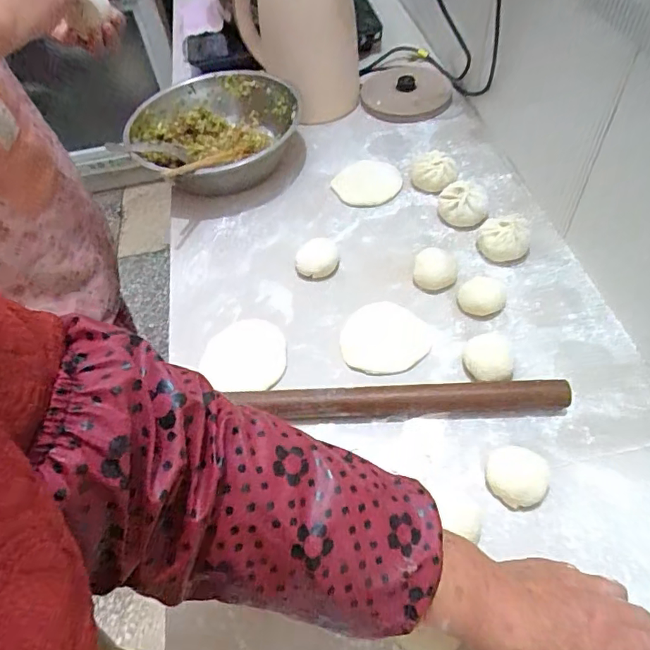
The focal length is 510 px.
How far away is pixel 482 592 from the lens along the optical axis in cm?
31.1

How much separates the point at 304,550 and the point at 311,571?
0.012m

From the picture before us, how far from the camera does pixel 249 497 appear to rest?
26.6 centimetres

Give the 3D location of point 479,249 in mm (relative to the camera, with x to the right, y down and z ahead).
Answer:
(198, -97, 650)

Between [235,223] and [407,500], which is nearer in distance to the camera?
[407,500]

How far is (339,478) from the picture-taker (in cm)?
29.2

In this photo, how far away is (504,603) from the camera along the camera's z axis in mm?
314

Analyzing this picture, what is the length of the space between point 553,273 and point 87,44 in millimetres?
681

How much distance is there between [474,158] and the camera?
0.784m

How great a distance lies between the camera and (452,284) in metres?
0.626

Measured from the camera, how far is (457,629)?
302 mm

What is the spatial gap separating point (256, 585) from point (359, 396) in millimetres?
266

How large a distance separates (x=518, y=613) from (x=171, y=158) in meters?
0.733

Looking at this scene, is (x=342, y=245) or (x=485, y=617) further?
(x=342, y=245)

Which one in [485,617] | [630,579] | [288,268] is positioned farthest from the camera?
[288,268]

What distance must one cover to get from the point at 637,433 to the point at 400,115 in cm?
61.2

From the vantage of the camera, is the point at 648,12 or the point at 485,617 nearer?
the point at 485,617

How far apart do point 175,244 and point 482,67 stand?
58.2 cm

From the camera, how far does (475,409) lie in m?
0.516

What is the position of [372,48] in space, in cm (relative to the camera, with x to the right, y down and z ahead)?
(9.7, -56.4, 103.2)

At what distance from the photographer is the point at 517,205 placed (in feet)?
2.357

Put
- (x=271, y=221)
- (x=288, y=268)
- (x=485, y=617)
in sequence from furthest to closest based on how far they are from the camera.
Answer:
(x=271, y=221), (x=288, y=268), (x=485, y=617)

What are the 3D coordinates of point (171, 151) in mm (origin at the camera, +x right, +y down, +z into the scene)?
(-239, -271, 789)
